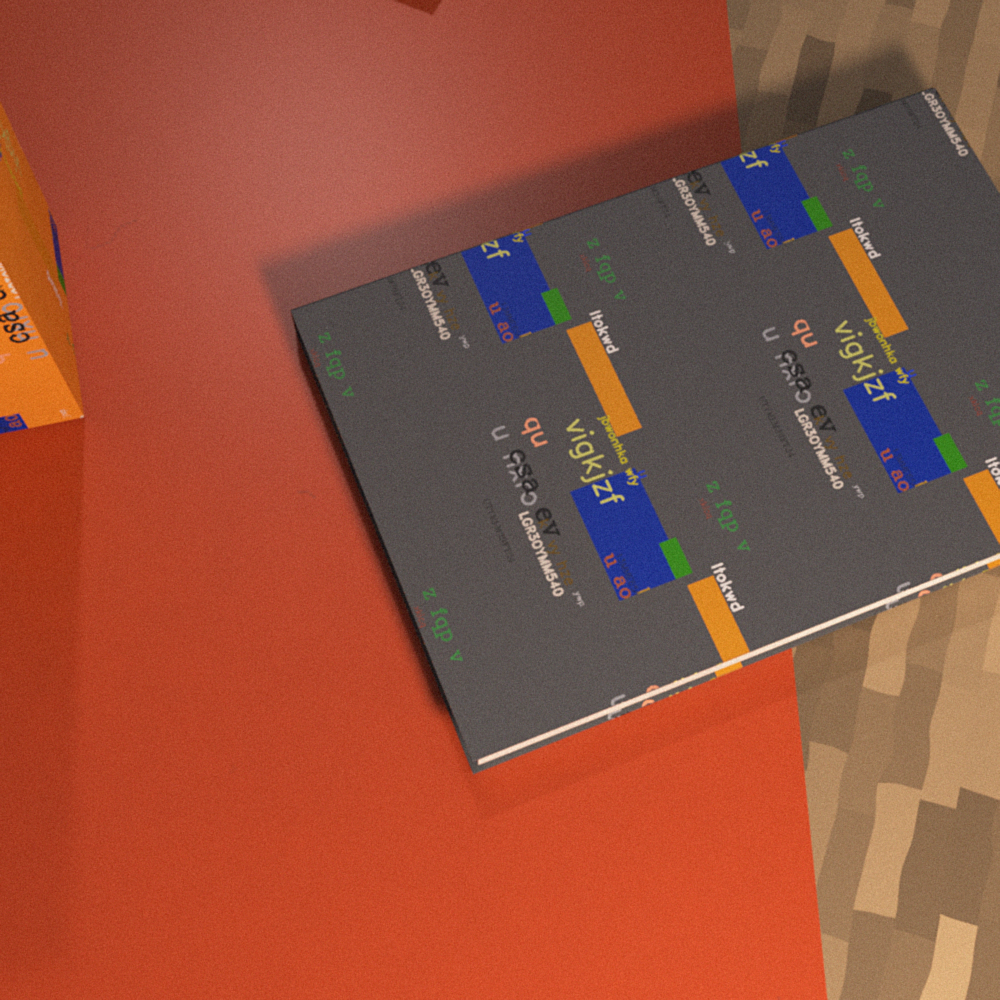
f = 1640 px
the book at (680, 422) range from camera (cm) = 42.2
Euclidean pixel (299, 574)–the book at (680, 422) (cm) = 10.6
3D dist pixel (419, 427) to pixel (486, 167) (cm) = 9.1
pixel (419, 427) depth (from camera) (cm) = 42.1
